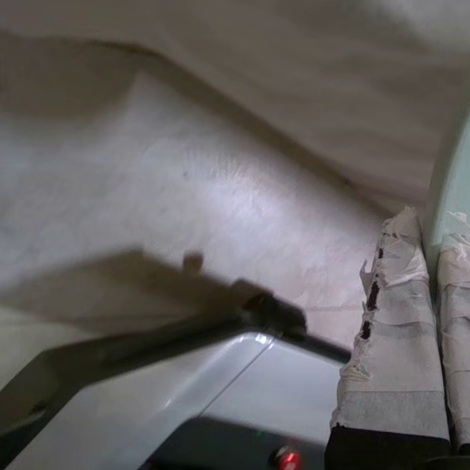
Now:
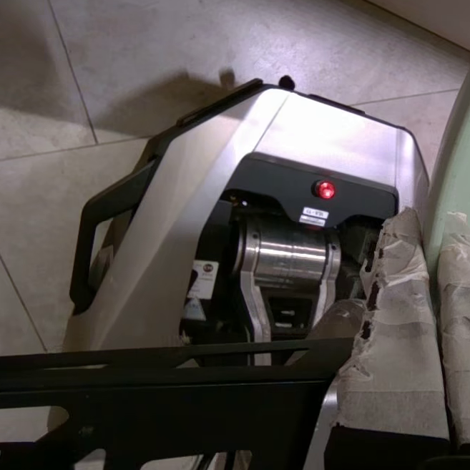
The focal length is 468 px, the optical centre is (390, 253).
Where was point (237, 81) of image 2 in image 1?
[205, 268]
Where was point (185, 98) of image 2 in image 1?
[129, 278]
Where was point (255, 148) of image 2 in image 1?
[206, 410]
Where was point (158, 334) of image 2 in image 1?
out of view
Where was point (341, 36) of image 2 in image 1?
[341, 235]
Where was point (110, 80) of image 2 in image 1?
[32, 246]
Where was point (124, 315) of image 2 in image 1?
out of view
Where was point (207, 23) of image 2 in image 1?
[186, 199]
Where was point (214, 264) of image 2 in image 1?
out of view
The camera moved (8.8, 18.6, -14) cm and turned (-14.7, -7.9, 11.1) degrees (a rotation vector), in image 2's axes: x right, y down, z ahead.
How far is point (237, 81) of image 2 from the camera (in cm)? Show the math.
Match in image 1: (205, 268)
Lens distortion: small
Without the rotation = (205, 268) rotated by (14.7, 7.9, -11.1) degrees = (268, 177)
Shift in y = 177 − 81 = 96 px
Pixels from centre = 177 − 253 = -76 px
Depth = (focal length × move down − pixels from centre × move ahead) ÷ shift = (468 × 18.6 − (-76) × (-14)) ÷ 96 = (8704.8 − 1064) ÷ 96 = 7640.8 ÷ 96 = 79.6 cm
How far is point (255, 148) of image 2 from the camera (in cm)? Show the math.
Match in image 1: (206, 410)
Lens distortion: small
Without the rotation = (206, 410) rotated by (14.7, 7.9, -11.1) degrees = (304, 305)
Shift in y = 305 − 148 = 157 px
Pixels from centre = 305 − 253 = 52 px
Depth = (focal length × move down − pixels from centre × move ahead) ÷ shift = (468 × 18.6 − 52 × (-14)) ÷ 157 = (8704.8 − (-728)) ÷ 157 = 9432.8 ÷ 157 = 60.1 cm
